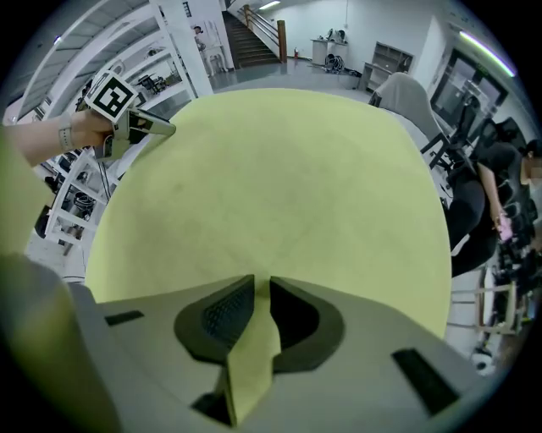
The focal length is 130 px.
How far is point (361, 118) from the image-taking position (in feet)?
0.646

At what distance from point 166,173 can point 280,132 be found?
0.696 ft

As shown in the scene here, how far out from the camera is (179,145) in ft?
0.682

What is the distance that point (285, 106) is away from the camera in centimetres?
21.7

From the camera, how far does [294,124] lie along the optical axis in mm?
197

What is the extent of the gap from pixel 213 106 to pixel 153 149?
18.2cm

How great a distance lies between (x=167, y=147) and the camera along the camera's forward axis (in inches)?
8.35

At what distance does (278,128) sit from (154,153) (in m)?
0.266

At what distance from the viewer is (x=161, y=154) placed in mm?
207

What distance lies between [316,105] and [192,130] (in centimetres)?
27.3

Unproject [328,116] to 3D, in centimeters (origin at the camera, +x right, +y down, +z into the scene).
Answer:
(12.9, -20.2, 20.2)

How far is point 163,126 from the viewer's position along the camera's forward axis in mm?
217

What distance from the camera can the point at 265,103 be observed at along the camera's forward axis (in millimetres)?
226

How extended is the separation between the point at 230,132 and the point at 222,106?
5.14 inches

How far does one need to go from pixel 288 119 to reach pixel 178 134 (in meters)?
0.238

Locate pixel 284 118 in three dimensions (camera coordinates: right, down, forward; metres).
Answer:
(0.038, -0.184, 0.204)

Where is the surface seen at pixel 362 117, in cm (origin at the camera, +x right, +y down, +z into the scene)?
(21.7, -22.1, 19.8)

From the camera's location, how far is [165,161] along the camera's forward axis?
7.83 inches
